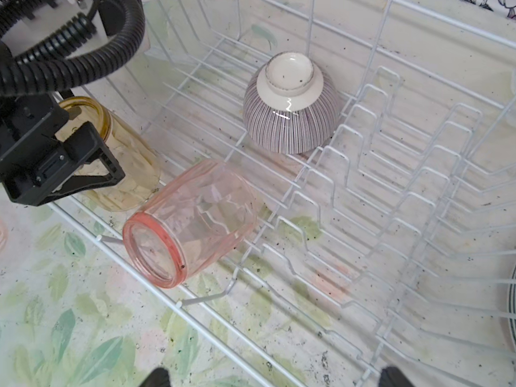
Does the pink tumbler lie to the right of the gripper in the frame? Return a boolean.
false
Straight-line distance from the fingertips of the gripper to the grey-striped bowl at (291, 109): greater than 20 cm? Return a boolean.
true
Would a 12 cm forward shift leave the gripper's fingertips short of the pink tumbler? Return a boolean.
true
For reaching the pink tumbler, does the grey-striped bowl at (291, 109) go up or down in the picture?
down
